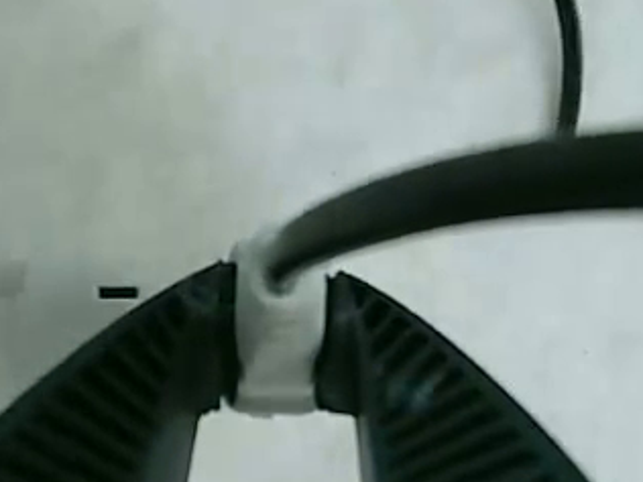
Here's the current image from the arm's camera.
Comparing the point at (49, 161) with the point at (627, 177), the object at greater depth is the point at (49, 161).
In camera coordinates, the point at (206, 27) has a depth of 19 centimetres.
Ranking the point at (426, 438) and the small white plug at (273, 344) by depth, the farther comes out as the small white plug at (273, 344).
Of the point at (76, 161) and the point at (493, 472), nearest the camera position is the point at (493, 472).
